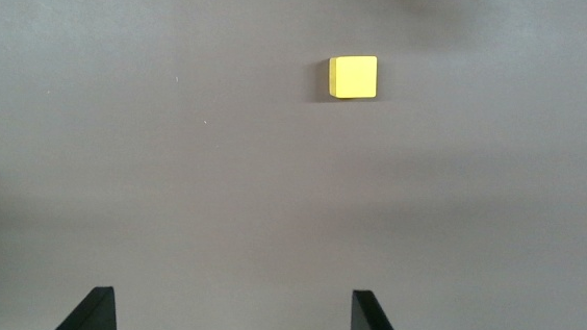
Prompt: What is the projected distance from the fingertips to the yellow block along the approach direction? I need it in inches.
Response: 13.4

Prompt: What planar nudge makes the fingers point straight at the yellow block? I need it in inches. Positive means right and down.
Response: +4.8, -4.6

